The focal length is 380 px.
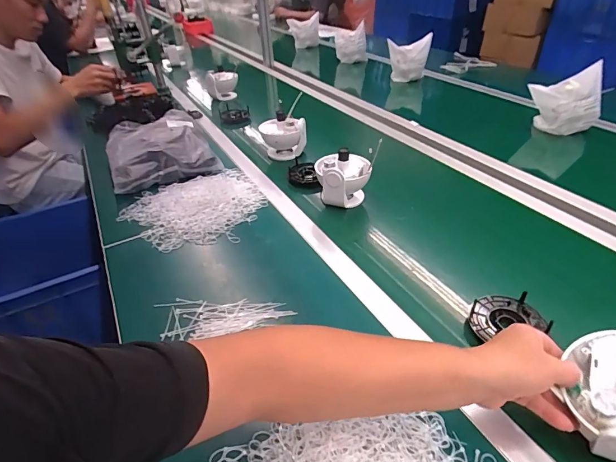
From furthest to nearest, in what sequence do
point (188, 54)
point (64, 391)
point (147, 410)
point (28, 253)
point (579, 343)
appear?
point (188, 54) → point (28, 253) → point (579, 343) → point (147, 410) → point (64, 391)

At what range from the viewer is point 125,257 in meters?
0.727

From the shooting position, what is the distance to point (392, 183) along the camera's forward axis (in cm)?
83.5

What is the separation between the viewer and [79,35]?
202.2 cm

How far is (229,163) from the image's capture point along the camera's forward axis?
100.9 centimetres

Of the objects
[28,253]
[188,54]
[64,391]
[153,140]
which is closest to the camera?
[64,391]

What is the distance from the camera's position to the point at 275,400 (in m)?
0.357

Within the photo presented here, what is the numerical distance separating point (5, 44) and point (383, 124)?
1.171 m

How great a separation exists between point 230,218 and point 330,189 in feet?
0.716

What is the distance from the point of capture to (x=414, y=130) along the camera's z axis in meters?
1.184

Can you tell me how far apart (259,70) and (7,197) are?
1.114 m

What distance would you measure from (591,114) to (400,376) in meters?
1.025

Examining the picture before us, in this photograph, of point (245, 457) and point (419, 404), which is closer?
point (419, 404)

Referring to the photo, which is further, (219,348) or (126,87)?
(126,87)

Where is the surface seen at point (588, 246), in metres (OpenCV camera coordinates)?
(0.546, 0.030, 0.741)

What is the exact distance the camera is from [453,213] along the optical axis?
84.0 centimetres

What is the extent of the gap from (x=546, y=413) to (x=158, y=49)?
146.8cm

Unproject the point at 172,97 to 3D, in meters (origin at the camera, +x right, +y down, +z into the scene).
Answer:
(-0.514, -0.508, 1.457)

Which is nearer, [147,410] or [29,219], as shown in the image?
[147,410]

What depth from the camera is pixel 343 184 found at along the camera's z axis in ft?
2.512

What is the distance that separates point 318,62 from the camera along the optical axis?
7.458 feet

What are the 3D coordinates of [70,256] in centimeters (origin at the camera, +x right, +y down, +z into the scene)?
(-77.1, 8.4, 123.5)

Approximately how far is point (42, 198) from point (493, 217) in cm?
134.9
